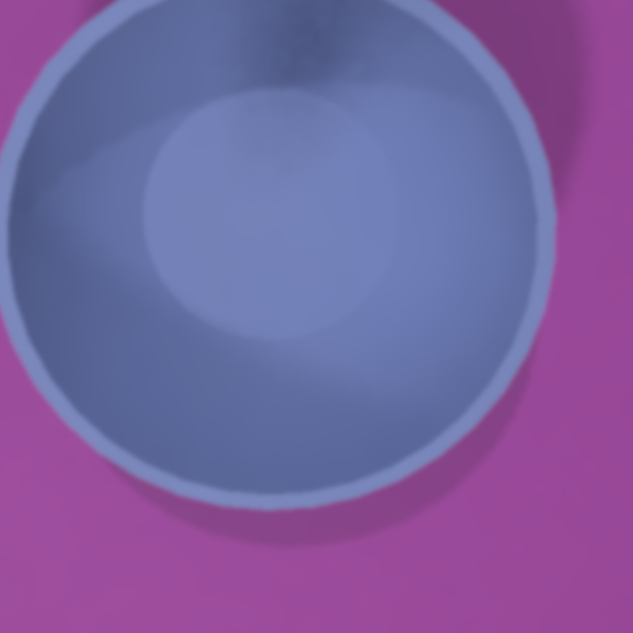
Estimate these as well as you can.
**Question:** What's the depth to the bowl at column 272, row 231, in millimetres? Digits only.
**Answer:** 216

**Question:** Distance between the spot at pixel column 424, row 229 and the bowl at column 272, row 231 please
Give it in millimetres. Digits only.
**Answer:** 29

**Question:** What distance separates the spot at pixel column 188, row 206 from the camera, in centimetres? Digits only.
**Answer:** 21.4

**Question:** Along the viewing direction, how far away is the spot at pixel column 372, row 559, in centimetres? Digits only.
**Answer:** 24.4

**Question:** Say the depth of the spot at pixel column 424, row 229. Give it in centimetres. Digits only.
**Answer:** 21.5

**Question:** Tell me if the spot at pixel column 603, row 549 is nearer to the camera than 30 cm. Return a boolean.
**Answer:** true

